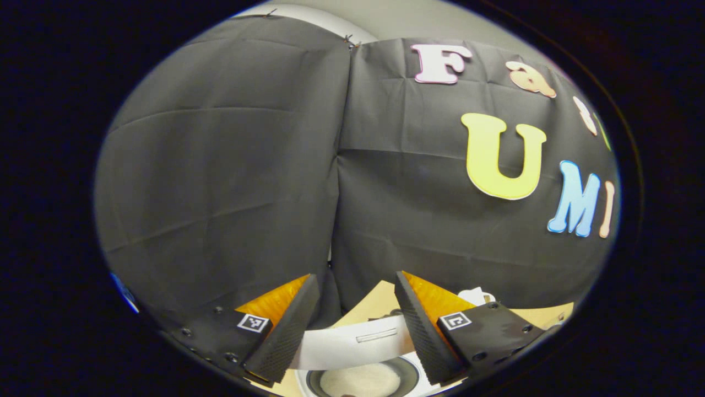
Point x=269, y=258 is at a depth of 0.620 m.
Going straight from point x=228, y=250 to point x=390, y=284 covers 0.673 m.
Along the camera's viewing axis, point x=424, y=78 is 0.497 m out.
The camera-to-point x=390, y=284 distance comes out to 0.673 m.
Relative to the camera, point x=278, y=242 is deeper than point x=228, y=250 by 0.140 m.
